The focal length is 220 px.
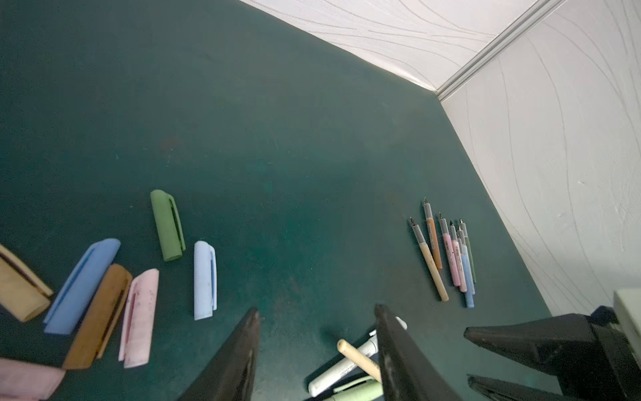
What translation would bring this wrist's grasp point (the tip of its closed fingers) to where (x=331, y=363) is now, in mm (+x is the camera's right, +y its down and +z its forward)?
(16, 106, 127)

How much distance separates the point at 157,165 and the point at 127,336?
0.437ft

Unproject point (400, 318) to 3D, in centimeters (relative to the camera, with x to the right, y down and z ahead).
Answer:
(10.7, 15.0, 28.7)

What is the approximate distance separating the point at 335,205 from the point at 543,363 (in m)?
0.228

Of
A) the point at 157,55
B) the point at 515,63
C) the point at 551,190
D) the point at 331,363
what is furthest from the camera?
the point at 515,63

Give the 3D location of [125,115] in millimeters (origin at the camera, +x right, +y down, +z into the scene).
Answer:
(-186, -70, 219)

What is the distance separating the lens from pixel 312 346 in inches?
8.60

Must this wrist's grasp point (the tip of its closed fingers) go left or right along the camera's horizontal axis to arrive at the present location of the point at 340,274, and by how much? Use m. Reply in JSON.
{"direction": "right", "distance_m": 0.029}

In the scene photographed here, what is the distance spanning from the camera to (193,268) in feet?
0.640

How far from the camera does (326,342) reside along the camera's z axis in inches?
8.94

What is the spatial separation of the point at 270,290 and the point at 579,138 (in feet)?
2.388

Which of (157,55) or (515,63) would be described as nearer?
(157,55)

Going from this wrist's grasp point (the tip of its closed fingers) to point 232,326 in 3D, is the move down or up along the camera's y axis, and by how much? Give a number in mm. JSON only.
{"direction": "down", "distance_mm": 57}

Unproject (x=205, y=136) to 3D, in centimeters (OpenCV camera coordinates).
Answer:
(-12.4, -5.9, 25.2)

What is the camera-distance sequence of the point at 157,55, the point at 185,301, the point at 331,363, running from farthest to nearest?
1. the point at 157,55
2. the point at 331,363
3. the point at 185,301

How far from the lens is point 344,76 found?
1.537ft

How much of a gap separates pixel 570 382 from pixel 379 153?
1.074 ft

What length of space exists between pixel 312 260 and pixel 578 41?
76.2 cm

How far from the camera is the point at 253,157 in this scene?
273 mm

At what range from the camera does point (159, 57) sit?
0.864 ft

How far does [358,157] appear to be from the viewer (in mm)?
379

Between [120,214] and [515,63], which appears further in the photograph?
[515,63]

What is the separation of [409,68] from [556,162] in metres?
0.415

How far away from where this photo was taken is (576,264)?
1.654ft

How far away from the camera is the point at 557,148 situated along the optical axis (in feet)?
1.749

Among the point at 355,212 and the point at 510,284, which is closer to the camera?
the point at 355,212

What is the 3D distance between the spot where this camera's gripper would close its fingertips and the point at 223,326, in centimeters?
13.4
